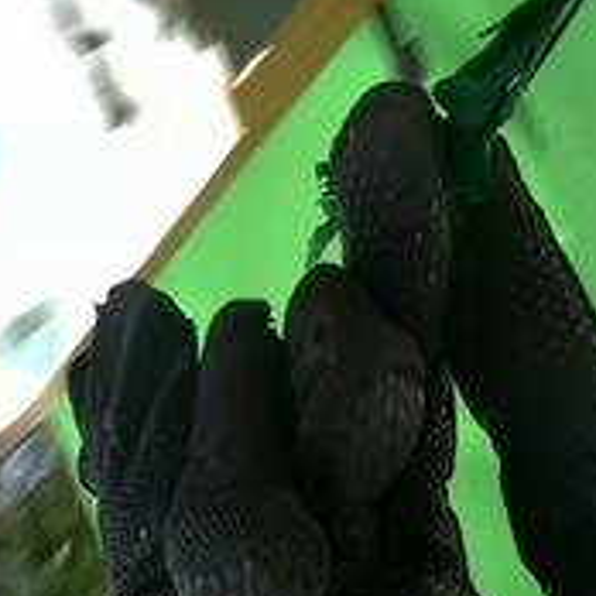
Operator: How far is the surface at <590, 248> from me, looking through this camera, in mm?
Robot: about 1298 mm
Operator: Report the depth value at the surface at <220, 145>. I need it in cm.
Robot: about 38.6 cm
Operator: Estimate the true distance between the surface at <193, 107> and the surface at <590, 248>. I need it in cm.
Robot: about 145.0 cm
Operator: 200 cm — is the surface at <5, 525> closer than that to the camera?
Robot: nope
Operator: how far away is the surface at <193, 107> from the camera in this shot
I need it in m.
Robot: about 0.316 m
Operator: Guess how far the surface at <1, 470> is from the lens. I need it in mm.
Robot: about 2660 mm
